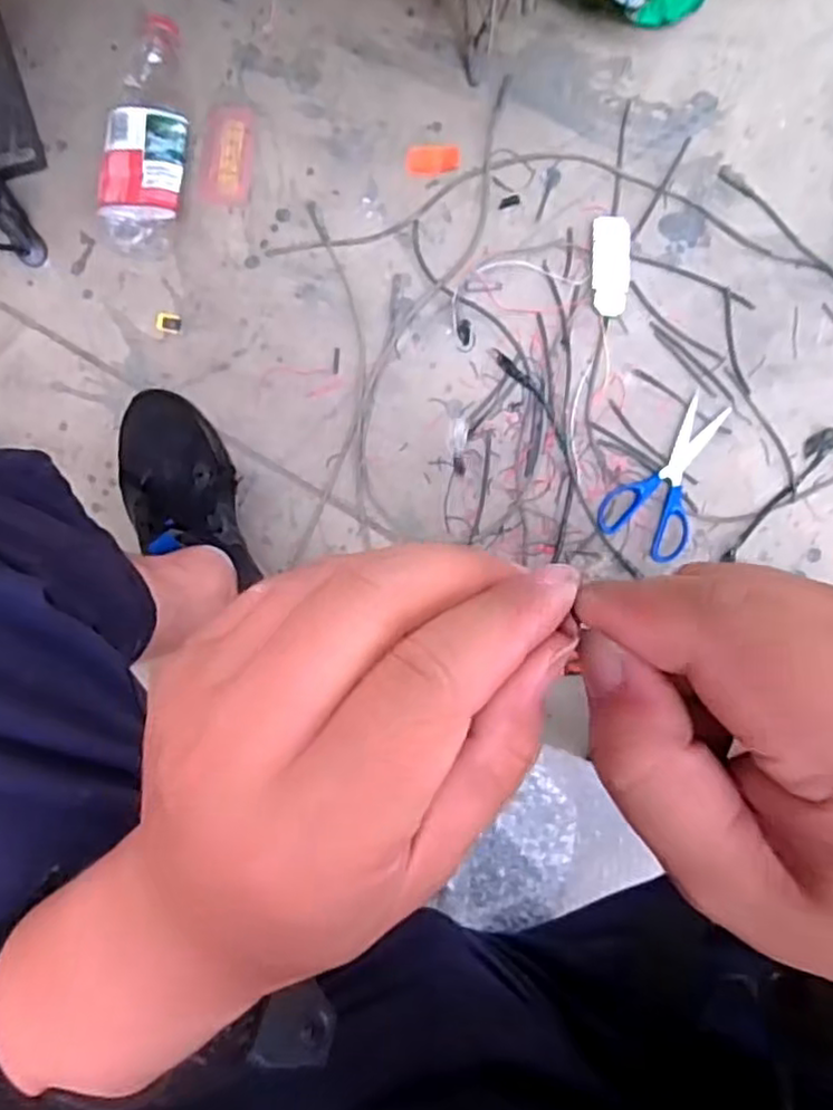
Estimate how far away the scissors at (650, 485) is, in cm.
71.3
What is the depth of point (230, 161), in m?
0.70
